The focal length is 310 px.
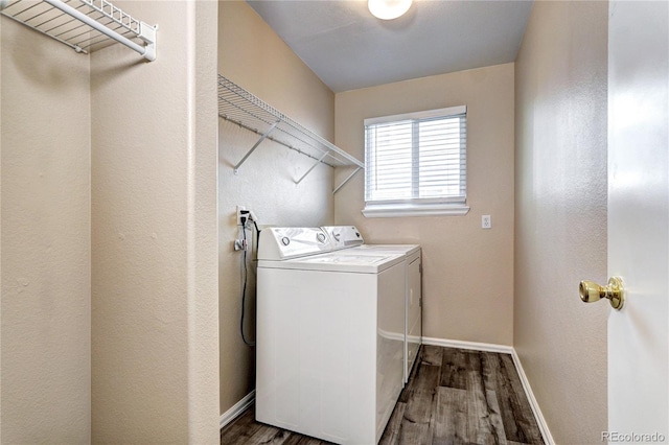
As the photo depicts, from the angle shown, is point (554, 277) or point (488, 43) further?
point (488, 43)

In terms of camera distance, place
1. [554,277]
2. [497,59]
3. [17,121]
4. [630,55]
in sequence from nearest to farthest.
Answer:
[630,55] → [17,121] → [554,277] → [497,59]

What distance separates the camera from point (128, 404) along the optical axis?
0.91 metres

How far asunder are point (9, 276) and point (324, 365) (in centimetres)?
121

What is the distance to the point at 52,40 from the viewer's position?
0.87 meters

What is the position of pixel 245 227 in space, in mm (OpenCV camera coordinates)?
(-521, 27, 1832)

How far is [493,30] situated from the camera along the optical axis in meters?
2.15

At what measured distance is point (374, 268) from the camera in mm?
1456

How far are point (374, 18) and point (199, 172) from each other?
1.77m

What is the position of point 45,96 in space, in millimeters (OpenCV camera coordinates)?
(-779, -340, 847)

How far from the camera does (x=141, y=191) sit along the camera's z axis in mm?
883

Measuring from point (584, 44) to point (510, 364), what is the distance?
219cm

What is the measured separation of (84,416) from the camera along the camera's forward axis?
94 centimetres

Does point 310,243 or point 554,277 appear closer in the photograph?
point 554,277

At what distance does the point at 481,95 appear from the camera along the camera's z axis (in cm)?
267

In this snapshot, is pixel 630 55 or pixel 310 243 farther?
pixel 310 243

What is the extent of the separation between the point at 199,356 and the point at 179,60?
2.62 ft

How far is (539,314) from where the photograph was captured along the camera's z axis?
167 centimetres

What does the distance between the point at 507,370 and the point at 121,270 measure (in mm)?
2505

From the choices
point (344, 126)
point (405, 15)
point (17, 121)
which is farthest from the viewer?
point (344, 126)

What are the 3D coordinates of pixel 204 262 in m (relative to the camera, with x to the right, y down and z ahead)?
(-0.36, 0.11, 0.86)

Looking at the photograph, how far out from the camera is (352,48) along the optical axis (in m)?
2.35

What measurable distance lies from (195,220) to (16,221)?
43 cm
